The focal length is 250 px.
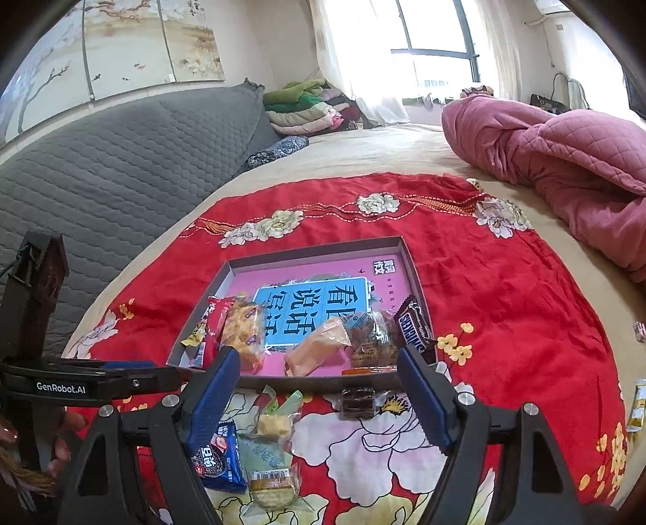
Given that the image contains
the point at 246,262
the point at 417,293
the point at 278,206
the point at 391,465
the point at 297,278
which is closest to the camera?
the point at 391,465

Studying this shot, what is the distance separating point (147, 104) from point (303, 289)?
1074 millimetres

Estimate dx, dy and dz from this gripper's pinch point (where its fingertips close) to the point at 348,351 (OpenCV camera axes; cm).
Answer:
(2.9, 3.7, 13.0)

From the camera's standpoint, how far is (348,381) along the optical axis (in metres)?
0.206

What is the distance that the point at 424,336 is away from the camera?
0.665ft

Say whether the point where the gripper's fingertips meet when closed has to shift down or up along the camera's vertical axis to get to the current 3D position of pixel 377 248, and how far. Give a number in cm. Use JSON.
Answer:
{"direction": "up", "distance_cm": 8.9}

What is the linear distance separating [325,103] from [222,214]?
1713 millimetres

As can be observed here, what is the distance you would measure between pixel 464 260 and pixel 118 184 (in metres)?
0.970

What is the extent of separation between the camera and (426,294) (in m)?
0.297

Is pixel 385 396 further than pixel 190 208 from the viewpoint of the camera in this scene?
No

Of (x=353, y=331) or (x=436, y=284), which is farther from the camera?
(x=436, y=284)

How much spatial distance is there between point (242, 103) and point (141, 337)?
5.199 ft

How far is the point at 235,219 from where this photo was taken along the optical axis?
62.8cm

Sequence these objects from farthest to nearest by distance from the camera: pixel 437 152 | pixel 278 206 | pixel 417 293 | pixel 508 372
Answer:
pixel 437 152 > pixel 278 206 > pixel 417 293 > pixel 508 372

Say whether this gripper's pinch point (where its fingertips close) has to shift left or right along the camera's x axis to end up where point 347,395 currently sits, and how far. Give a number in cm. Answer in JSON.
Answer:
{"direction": "right", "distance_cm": 2.3}

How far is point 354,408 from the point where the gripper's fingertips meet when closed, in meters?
0.102

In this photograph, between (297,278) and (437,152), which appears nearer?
(297,278)

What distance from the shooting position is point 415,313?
0.236 meters

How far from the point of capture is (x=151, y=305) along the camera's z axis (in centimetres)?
38.2

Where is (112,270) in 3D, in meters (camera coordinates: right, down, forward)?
(-0.634, -0.038, 0.560)

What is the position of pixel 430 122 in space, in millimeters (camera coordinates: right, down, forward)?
(1214, -1769, 2111)

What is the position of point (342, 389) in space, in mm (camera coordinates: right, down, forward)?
(20, 99, 216)

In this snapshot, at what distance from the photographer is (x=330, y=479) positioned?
15.6 centimetres

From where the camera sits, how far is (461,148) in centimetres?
60.1

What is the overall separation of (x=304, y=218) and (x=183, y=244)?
1.086ft

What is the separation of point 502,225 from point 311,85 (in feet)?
6.276

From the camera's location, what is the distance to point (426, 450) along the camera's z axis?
15.5 cm
